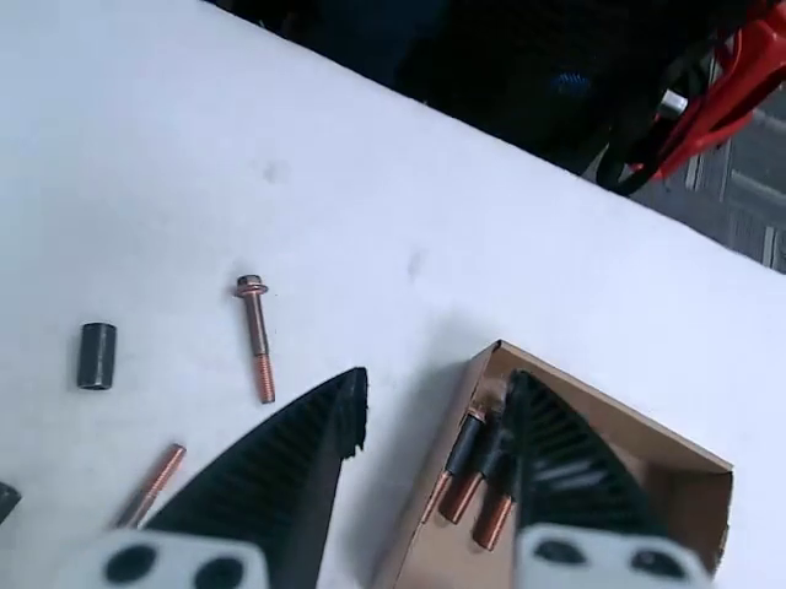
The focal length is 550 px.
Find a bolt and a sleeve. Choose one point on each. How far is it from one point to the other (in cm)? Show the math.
Bolt: at (256, 335), depth ≈ 31.4 cm
Sleeve: at (96, 355), depth ≈ 28.8 cm
Difference across the image ≈ 7.6 cm
Depth difference = 31.4 - 28.8 = 2.6 cm
Total distance = sqrt(difference across the image^2 + depth difference^2) = sqrt(7.6^2 + 2.6^2) = 8.0 cm
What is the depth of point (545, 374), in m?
0.30
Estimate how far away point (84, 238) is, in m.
0.32
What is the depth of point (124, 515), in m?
0.28
